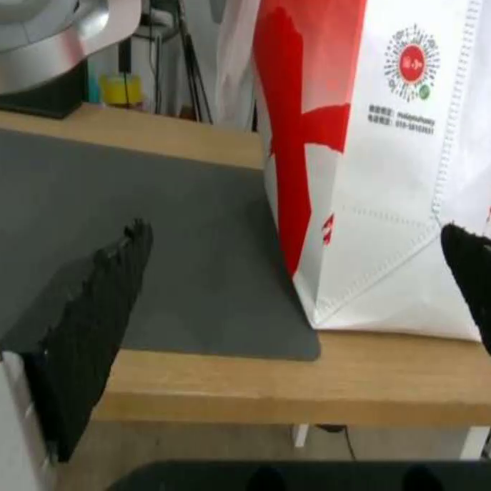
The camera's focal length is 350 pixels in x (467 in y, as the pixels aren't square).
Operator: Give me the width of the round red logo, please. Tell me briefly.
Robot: Roughly 0.021 m.
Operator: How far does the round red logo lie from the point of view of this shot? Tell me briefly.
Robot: 0.263 m, roughly.
